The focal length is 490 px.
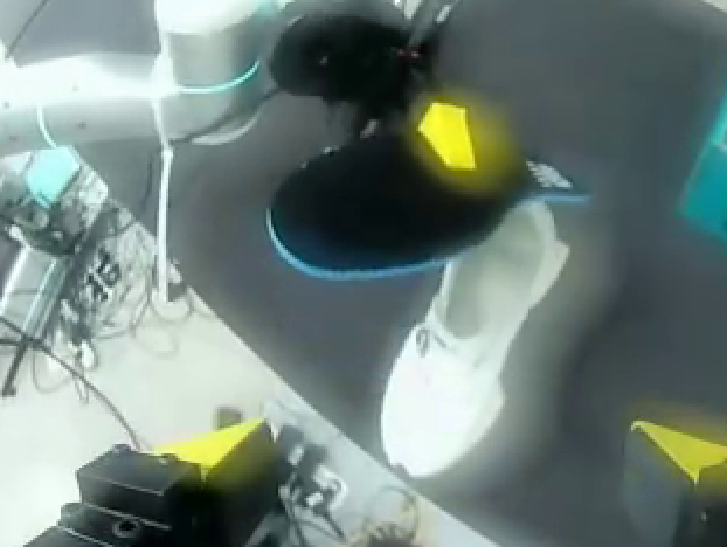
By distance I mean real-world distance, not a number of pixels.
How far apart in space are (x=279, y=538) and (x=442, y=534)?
1.411ft

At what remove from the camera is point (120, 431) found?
5.356 ft

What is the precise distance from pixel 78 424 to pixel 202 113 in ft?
6.113

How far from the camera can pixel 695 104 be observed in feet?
1.482

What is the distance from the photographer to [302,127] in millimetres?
634

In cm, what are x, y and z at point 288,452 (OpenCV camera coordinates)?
(-20.5, 45.6, 120.7)

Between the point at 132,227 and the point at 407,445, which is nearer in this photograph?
the point at 407,445

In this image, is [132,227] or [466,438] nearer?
[466,438]

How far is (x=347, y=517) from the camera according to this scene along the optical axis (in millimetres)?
1138

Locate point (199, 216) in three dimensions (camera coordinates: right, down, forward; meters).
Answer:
(-0.232, -0.077, 0.667)

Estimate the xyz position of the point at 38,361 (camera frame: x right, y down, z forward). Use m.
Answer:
(-1.527, 0.409, 1.902)

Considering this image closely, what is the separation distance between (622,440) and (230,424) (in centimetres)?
125.5

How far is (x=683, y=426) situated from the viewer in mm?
395

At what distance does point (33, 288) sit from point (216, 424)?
3.234 ft

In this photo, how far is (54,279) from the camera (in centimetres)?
174.5

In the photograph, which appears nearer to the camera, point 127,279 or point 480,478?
point 480,478

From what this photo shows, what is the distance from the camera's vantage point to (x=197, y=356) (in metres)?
1.551

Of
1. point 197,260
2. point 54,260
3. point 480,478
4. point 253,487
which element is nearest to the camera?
point 253,487

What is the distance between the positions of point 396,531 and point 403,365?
81.2 centimetres

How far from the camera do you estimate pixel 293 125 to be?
2.102 ft

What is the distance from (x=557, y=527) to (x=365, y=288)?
32.8 cm

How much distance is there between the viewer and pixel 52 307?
179.4 centimetres

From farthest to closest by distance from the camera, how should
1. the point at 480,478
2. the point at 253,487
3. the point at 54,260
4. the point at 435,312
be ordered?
the point at 54,260
the point at 480,478
the point at 435,312
the point at 253,487
